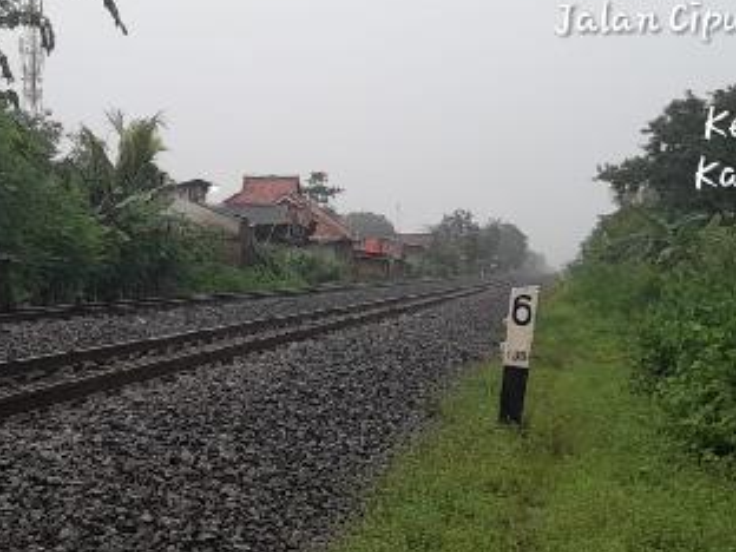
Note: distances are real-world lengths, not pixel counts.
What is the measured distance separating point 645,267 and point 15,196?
48.3 feet

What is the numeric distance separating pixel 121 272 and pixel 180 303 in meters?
5.32

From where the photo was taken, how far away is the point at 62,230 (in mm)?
22681

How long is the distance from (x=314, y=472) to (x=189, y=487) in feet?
4.12

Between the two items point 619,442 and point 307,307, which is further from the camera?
point 307,307

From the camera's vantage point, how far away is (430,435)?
29.5ft

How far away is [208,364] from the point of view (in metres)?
10.9

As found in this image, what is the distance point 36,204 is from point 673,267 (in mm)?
13810

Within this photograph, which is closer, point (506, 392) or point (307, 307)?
point (506, 392)

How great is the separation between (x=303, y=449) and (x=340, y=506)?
1160 millimetres

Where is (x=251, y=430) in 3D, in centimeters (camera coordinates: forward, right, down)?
(778, -96, 126)

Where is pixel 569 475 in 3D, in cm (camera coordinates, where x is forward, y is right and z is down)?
(799, 162, 163)

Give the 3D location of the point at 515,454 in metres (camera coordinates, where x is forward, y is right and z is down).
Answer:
(8.51, 1.27, 1.56)

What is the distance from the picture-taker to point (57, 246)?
23.0 m

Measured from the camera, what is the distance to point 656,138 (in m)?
38.0

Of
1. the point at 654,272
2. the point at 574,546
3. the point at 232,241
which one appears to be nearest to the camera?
the point at 574,546

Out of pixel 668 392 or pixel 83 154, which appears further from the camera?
pixel 83 154

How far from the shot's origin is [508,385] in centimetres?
994

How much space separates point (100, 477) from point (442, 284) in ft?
149

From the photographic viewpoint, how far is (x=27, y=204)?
21500 mm

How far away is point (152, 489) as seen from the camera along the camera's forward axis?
5.79 metres

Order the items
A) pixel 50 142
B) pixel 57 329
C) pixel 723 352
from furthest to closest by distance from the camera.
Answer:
pixel 50 142 → pixel 57 329 → pixel 723 352

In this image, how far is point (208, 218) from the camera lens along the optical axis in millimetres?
45294
